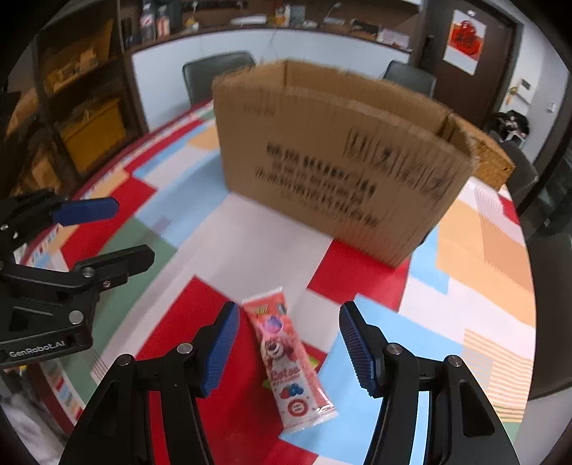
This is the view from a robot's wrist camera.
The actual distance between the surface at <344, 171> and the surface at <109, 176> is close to 41.0 cm.
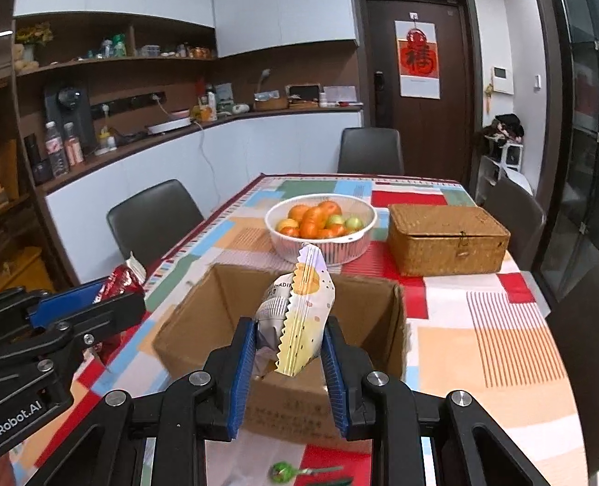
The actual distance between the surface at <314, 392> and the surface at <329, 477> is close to 15.4 cm.
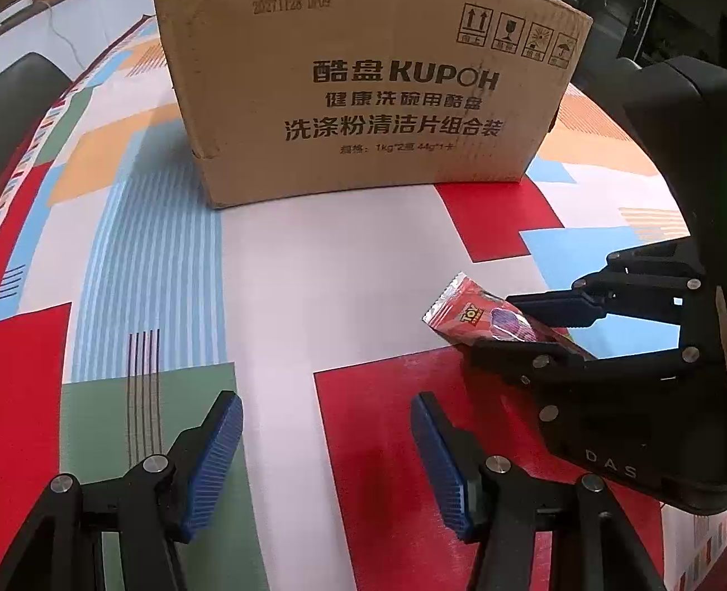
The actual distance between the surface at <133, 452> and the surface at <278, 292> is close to 11.3 cm.
